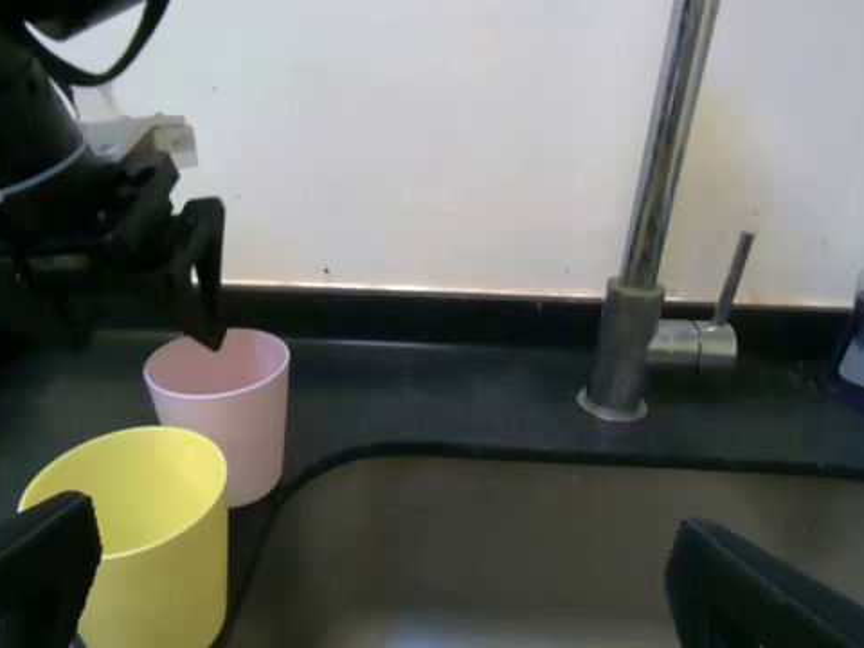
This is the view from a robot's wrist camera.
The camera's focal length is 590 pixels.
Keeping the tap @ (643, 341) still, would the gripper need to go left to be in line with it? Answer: no
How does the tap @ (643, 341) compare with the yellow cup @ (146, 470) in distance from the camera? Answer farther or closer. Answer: farther
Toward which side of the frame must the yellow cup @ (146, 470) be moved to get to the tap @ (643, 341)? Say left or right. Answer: right
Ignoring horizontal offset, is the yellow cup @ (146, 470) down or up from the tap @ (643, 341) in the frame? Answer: down
